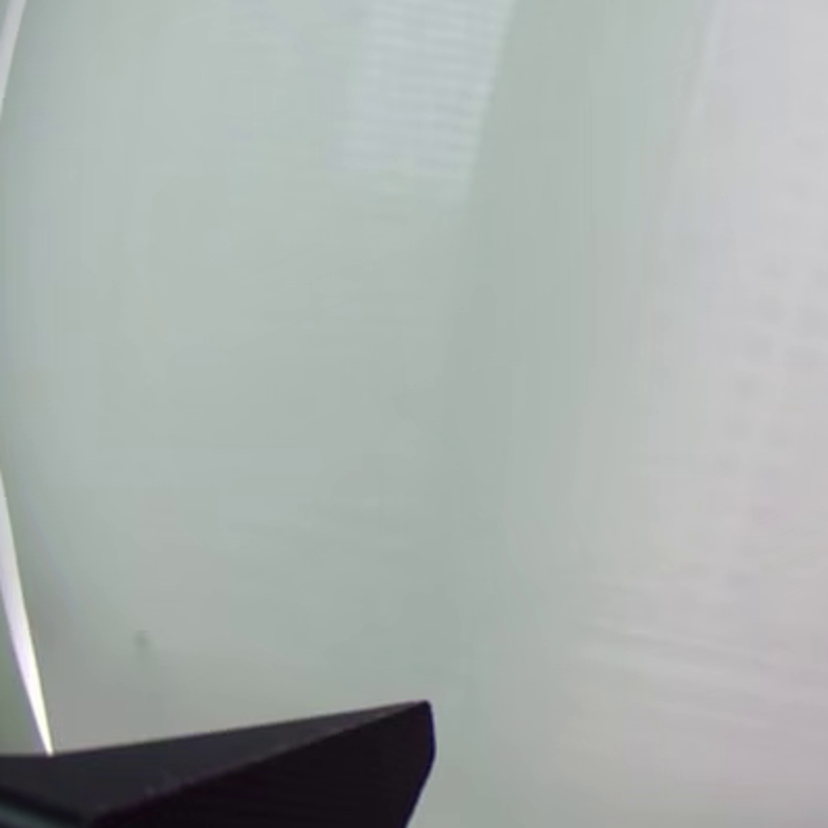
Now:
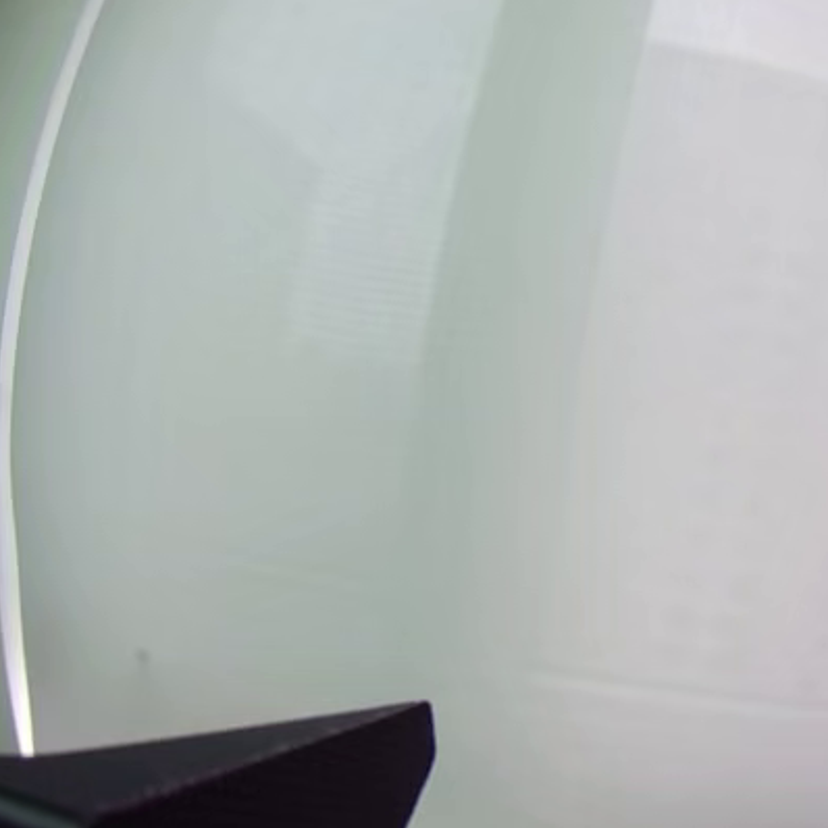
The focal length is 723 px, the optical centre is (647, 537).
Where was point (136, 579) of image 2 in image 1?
[128, 553]
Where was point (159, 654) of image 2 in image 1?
[159, 631]
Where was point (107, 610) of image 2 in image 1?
[101, 583]
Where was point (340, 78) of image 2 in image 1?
out of view
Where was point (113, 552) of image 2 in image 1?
[101, 522]
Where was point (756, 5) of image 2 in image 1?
out of view
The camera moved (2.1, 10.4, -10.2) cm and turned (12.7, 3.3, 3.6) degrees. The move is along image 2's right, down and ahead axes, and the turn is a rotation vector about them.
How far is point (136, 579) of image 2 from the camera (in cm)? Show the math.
Same point in image 1: (128, 553)
Lens distortion: too large to triangulate
Depth by eye ~ 54.0 cm
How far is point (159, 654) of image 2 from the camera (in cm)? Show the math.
Same point in image 1: (159, 631)
Lens distortion: too large to triangulate
Depth by eye ~ 55.2 cm
